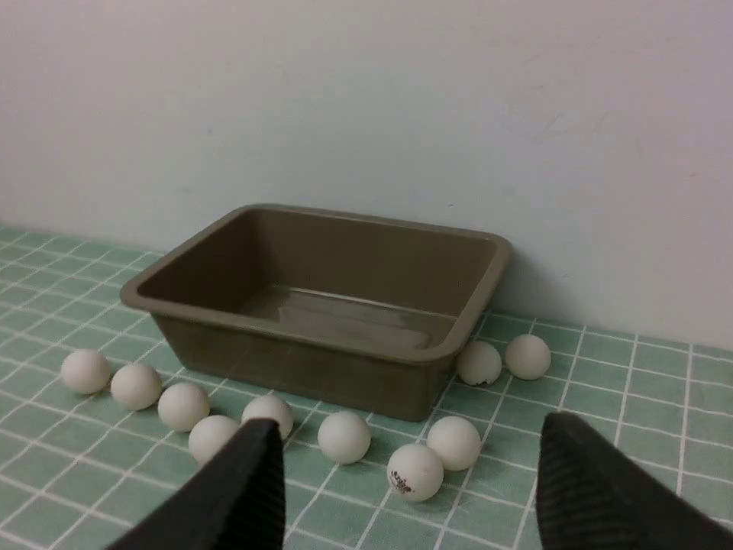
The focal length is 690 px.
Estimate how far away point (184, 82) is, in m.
0.736
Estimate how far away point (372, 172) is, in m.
0.706
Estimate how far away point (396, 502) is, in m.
0.502
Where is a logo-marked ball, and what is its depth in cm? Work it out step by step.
Location: (415, 472)
Edges: (395, 450), (434, 493)
Apparent size = sqrt((434 - 395)**2 + (493 - 450)**2) = 58 px
Physical size ~ 4.0 cm
Distance from the camera = focal length * physical size / apparent size = 690 * 4.0 / 58 = 47.6 cm
